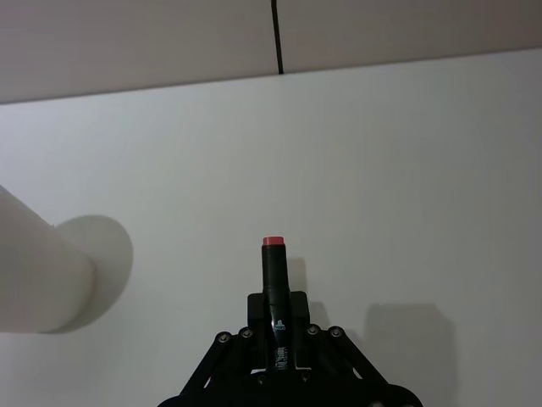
Input: From where this photo was taken, how far away is the spot at pixel [472, 343]? Roughly is fine. Answer in a sentence.
Output: The camera is separated from the spot at pixel [472, 343] by 21 cm.
Input: How far is the spot at pixel [456, 324] from me, looking through this camera? Roughly is fine. Answer in a sentence.
Output: The spot at pixel [456, 324] is at a depth of 22 cm.
Input: closest to cam between the spot at pixel [93, 69] and the spot at pixel [236, 231]? Answer in a sentence.
Output: In the comparison between the spot at pixel [93, 69] and the spot at pixel [236, 231], the closer to the camera is the spot at pixel [236, 231].
Input: In terms of distance from the camera, does the spot at pixel [49, 203] exceed the spot at pixel [90, 319]? Yes or no?
Output: Yes
Input: Tell me the distance from the viewpoint to the spot at pixel [336, 209]. Roughly is fine. Answer in a sentence.
Output: The spot at pixel [336, 209] lies at roughly 26 cm from the camera.
